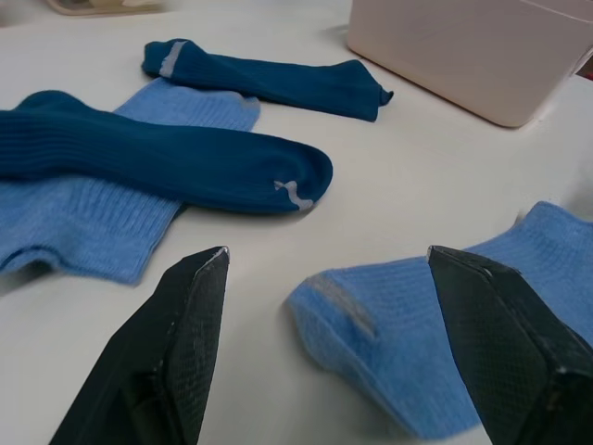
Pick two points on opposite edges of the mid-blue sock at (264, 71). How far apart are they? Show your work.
Actual size ~ 20.8 cm
Opposite edges: (146, 48), (391, 96)
Size in pixels = sqrt((391 - 146)**2 + (96 - 48)**2) = 250 px
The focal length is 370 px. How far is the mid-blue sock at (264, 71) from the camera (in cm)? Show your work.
Distance from the camera = focal length * actual size / size in pixels = 370 * 20.8 / 250 = 30.8 cm
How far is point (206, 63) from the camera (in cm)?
28.0
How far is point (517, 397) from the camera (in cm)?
6.4
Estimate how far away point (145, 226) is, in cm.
16.7
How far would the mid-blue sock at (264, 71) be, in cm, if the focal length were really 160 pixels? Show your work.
Distance from the camera = focal length * actual size / size in pixels = 160 * 20.8 / 250 = 13.3 cm
